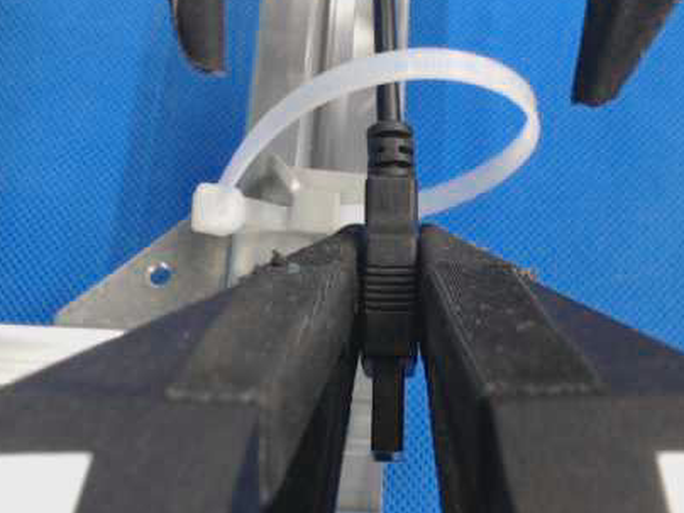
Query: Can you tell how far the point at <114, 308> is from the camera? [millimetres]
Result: 188 mm
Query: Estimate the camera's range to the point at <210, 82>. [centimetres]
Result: 23.5 cm
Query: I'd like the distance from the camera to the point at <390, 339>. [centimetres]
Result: 15.1 cm
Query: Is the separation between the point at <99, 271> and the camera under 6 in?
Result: Nope
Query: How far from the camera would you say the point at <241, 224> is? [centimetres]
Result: 18.3 cm
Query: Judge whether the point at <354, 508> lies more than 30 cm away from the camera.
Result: Nope
